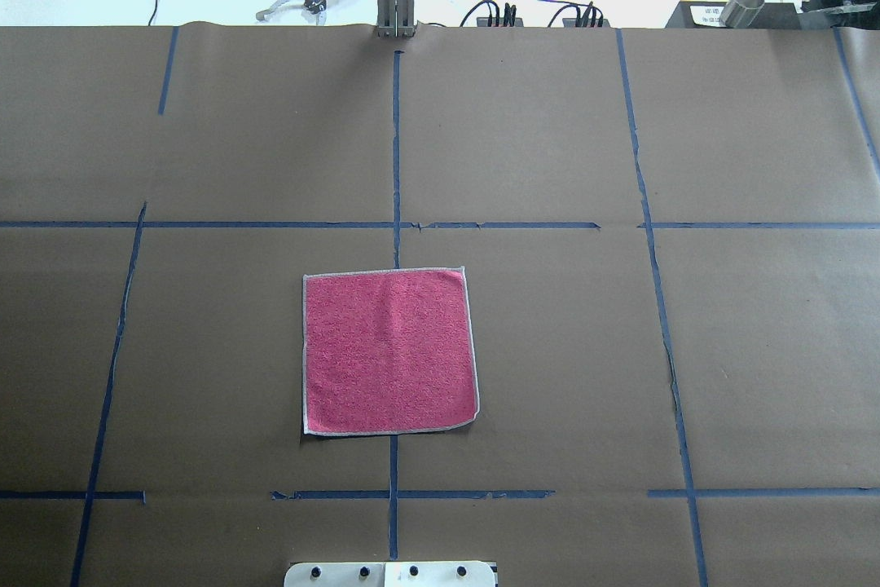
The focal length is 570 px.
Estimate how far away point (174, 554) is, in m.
0.728
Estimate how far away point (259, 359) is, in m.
0.820
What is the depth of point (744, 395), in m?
0.805
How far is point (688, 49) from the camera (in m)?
1.024
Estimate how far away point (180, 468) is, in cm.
76.3
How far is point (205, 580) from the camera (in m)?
0.714
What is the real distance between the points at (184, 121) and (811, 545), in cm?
111.3
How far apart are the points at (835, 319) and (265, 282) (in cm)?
85.6
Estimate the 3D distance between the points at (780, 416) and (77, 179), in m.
1.123
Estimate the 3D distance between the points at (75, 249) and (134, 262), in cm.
10.1
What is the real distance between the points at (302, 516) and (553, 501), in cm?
33.1
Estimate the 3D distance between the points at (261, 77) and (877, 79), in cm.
108.5
